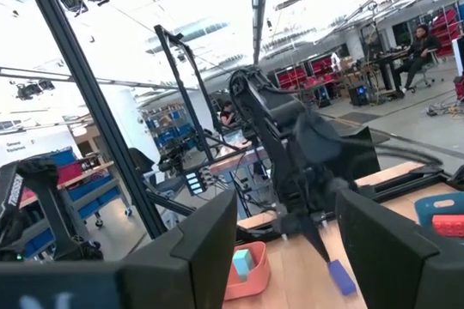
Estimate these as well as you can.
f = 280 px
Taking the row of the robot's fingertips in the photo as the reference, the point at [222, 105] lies above it.
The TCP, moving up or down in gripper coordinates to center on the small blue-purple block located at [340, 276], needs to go 0.322 meters down.
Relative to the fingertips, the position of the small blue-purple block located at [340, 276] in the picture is lower.
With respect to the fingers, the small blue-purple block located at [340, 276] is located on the right.
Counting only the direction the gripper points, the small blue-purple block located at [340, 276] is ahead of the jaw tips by 0.283 meters.
